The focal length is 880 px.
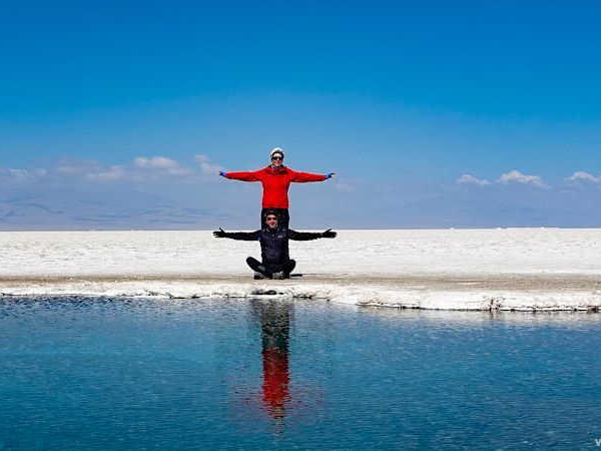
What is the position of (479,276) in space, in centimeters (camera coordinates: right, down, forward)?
(400, 114, 1987)

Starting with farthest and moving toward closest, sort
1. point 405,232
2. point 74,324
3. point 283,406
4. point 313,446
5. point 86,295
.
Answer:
point 405,232 → point 86,295 → point 74,324 → point 283,406 → point 313,446

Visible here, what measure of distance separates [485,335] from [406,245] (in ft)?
97.4

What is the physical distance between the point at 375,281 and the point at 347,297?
2978 mm

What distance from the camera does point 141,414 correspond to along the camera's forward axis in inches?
288

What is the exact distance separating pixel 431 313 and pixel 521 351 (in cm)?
338

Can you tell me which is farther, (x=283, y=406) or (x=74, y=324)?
(x=74, y=324)

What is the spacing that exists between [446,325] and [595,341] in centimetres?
205

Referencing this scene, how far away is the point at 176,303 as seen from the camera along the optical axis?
49.2 ft

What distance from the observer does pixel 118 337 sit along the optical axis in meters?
11.3

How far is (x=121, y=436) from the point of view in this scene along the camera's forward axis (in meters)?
6.69

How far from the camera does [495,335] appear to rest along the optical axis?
442 inches

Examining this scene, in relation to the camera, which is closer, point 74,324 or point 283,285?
point 74,324

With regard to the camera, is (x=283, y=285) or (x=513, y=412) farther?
(x=283, y=285)

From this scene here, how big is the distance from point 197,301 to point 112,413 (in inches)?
310

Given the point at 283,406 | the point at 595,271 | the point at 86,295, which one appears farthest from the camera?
the point at 595,271

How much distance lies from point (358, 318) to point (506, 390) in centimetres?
482

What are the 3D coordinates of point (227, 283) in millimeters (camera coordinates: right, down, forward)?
(-1432, 1136, 17252)

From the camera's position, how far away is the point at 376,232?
73080 mm

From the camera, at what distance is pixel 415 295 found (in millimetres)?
14617

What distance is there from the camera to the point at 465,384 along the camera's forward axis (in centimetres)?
846

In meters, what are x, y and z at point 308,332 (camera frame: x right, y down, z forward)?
(0.10, 1.41, 11.61)

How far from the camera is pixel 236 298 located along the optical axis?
15.7m
